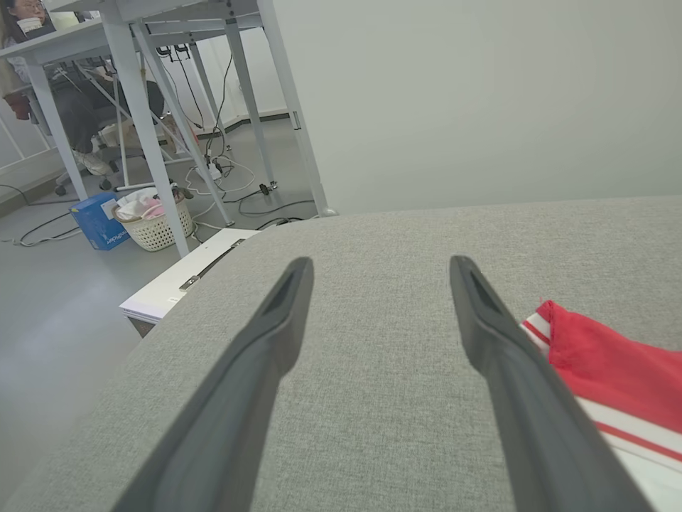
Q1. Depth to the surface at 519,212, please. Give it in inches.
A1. 14.8 inches.

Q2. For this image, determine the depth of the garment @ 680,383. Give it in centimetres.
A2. 15.7 centimetres.

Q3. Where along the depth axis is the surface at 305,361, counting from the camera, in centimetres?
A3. 27.4 centimetres.

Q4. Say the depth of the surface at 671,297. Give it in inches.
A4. 8.9 inches.

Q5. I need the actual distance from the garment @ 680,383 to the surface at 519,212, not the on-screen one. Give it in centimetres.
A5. 24.9 centimetres.

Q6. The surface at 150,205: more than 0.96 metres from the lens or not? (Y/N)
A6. Y.

